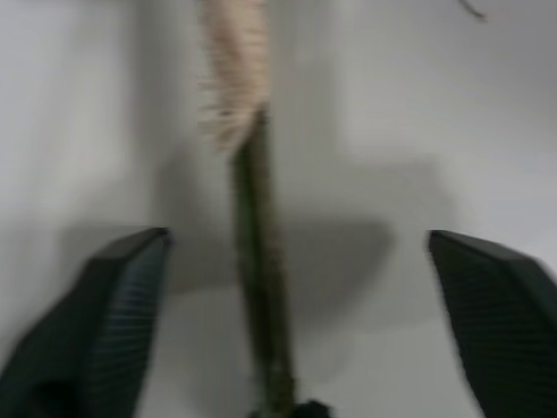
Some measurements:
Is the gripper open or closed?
open
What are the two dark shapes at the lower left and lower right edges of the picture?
the gripper's fingers
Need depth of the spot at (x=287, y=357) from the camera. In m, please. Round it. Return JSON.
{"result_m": 0.10}
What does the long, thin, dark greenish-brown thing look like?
a stem or stick
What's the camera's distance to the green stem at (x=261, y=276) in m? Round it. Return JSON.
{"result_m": 0.10}
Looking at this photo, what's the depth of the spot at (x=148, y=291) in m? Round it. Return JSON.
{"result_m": 0.08}
